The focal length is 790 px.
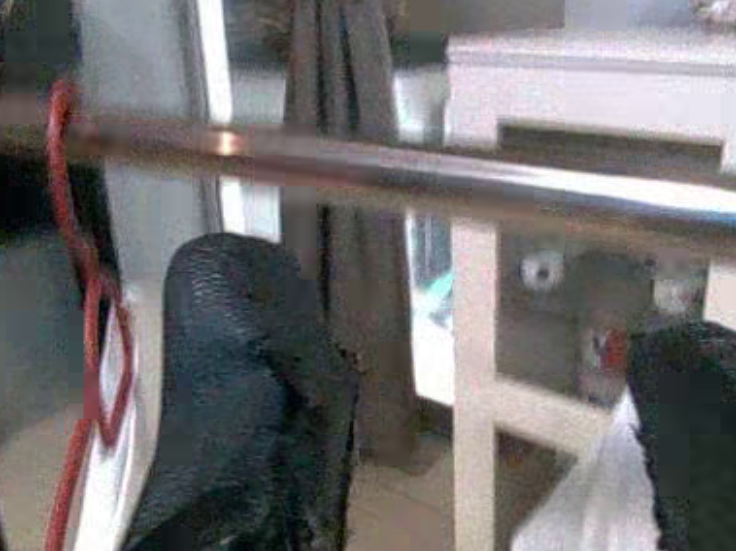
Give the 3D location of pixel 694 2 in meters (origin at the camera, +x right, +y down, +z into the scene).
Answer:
(0.411, -0.345, 0.950)

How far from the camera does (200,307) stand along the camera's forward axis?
86mm

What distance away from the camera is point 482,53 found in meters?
0.784

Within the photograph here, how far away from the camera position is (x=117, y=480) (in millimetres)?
361

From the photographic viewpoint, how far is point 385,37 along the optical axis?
1.282m

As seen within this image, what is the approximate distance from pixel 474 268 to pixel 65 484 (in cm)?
60.8

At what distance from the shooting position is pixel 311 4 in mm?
1270

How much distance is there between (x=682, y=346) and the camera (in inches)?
4.17

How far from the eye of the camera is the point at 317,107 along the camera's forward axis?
132.1 cm

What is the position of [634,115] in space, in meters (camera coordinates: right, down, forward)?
(0.243, -0.146, 0.694)

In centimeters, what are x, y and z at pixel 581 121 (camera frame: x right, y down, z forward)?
(20.5, -14.8, 73.5)

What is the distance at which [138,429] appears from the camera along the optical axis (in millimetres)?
382

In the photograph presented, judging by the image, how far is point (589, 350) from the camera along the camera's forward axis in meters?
0.902

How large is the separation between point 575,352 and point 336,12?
680 millimetres
